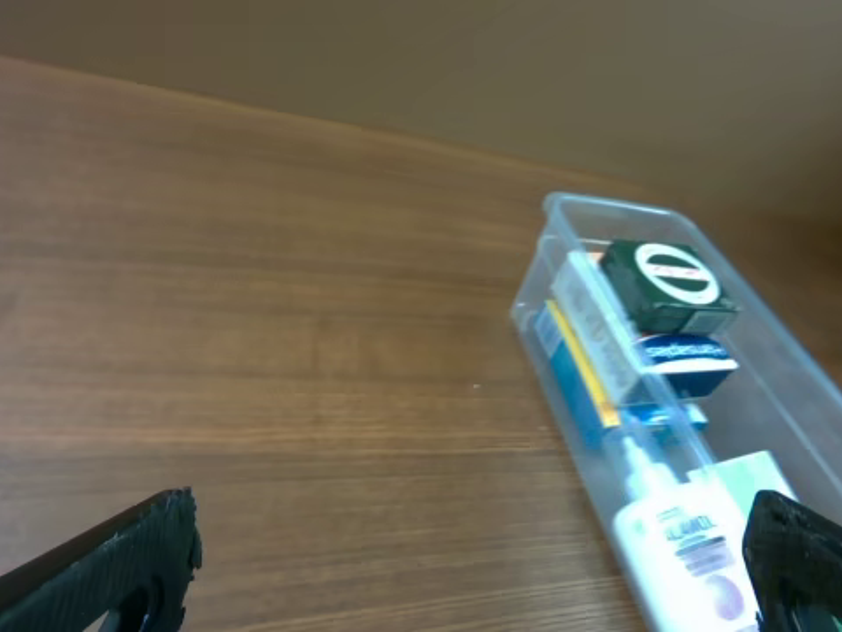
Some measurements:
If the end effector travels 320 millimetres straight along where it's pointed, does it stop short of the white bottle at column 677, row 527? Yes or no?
no
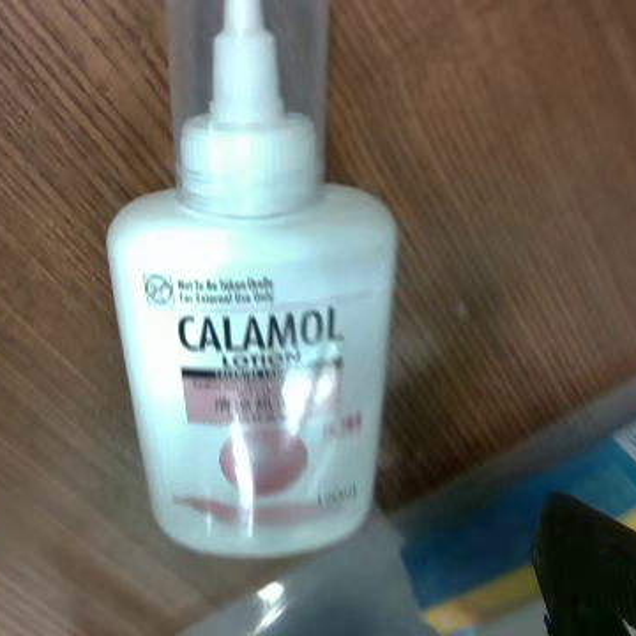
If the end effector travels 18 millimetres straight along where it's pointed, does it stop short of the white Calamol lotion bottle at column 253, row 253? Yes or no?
yes
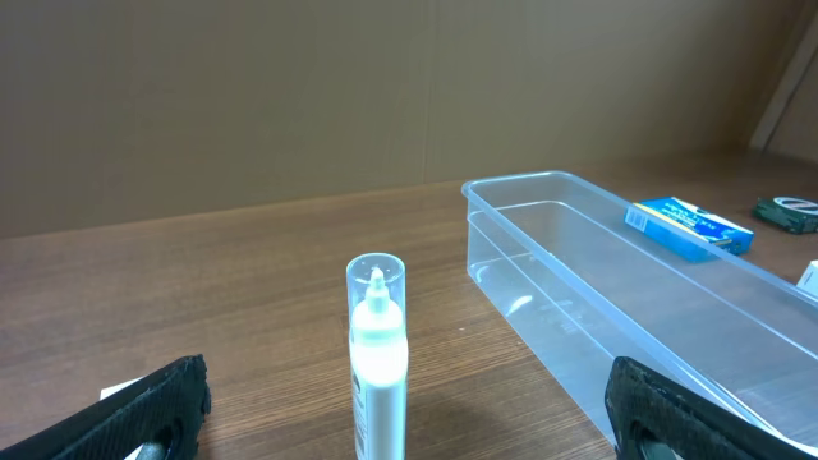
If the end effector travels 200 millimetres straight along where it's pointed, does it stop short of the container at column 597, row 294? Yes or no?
no
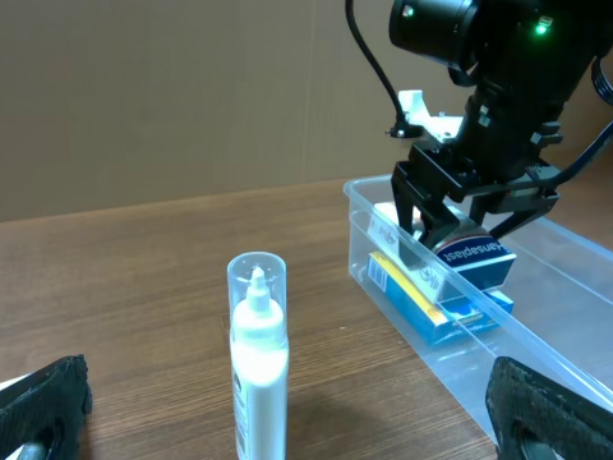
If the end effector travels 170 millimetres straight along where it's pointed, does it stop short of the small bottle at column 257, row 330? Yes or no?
no
